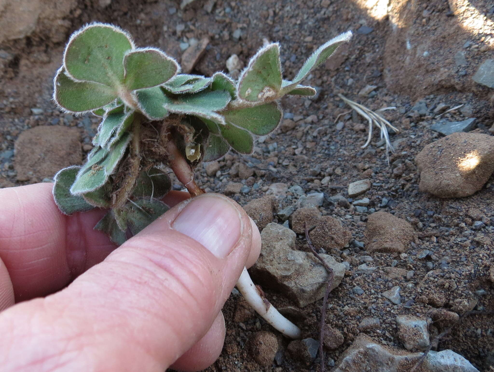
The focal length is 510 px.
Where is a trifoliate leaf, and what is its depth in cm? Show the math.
Location: (98, 54)
Endpoints: (64, 66), (132, 42)
Size in the image = sqrt((132 - 64)^2 + (66 - 42)^2) = 72 px
Real size ≈ 1.9 cm
Depth = focal length * real size / size in the image = 510 * 1.9 / 72 = 13.5 cm
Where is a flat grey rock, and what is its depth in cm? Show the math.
Location: (454, 126)
Endpoints: (430, 128), (475, 124)
Size in the image = sqrt((475 - 430)^2 + (128 - 124)^2) = 45 px
Real size ≈ 1.8 cm
Depth = focal length * real size / size in the image = 510 * 1.8 / 45 = 20.4 cm
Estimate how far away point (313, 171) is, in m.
0.235
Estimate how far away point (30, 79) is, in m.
0.283
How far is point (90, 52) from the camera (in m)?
0.131
